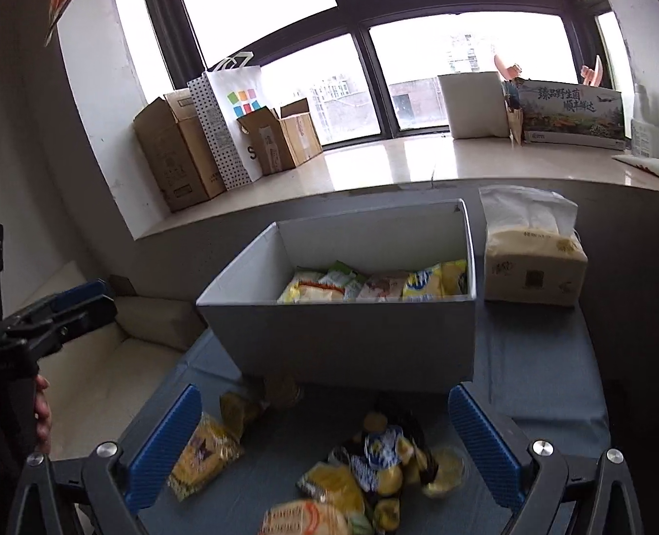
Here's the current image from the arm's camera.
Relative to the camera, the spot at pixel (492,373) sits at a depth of 26.1 cm.
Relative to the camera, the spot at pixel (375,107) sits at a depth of 88.4 cm.
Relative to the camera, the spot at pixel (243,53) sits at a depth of 73.7 cm.
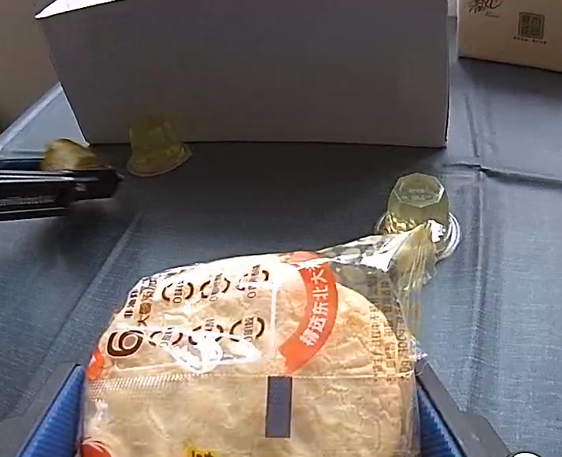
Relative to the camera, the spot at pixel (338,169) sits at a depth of 31.0 cm.
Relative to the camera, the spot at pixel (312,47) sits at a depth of 28.2 cm.
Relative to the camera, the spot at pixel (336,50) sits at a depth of 28.0 cm.
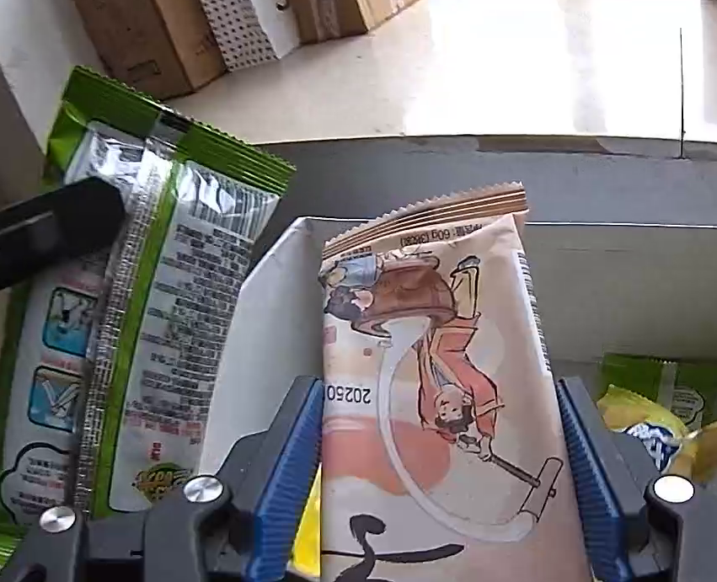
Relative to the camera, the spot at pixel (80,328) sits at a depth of 12.9 cm.
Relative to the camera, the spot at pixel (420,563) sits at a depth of 9.1 cm.
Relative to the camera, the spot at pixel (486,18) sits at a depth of 56.6 cm.
